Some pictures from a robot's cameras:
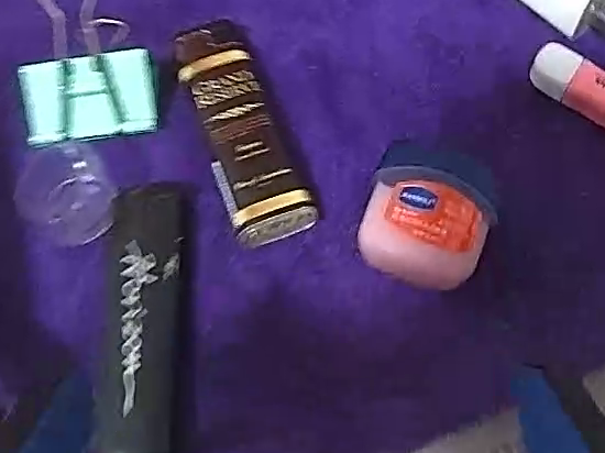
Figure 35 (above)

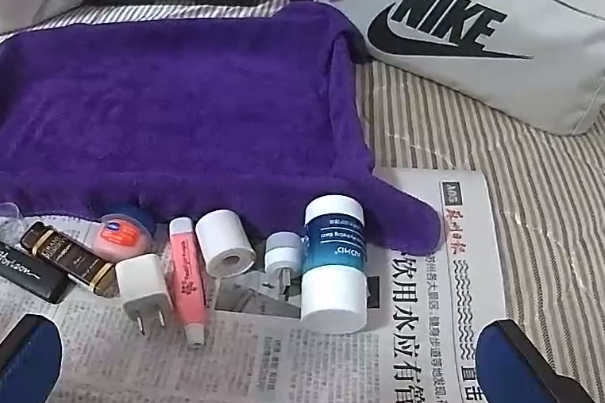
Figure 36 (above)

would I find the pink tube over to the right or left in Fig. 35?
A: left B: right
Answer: B
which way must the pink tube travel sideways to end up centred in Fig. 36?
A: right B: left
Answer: A
